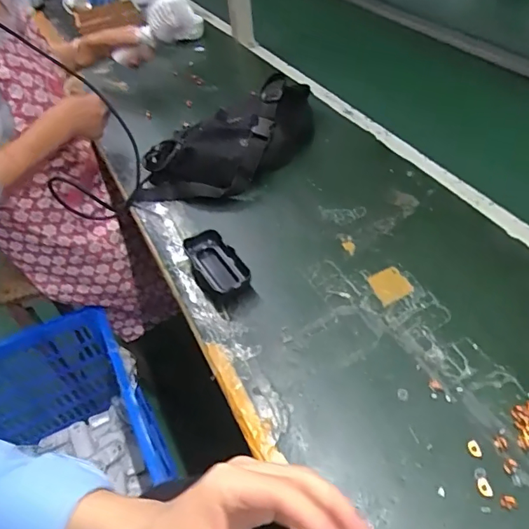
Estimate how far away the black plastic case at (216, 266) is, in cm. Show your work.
Edge pixels: (204, 231), (230, 293)
True size ≈ 8.7 cm
Size in the image = √((230 - 204)² + (293 - 231)²) = 67 px
Focal length ≈ 490 px
Depth = focal length × true size / size in the image = 490 × 8.7 / 67 = 63.6 cm
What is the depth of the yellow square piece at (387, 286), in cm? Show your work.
Edge pixels: (374, 294), (405, 277)
True size ≈ 4.2 cm
Size in the image = √((405 - 374)² + (294 - 277)²) = 35 px
Depth = focal length × true size / size in the image = 490 × 4.2 / 35 = 58.8 cm
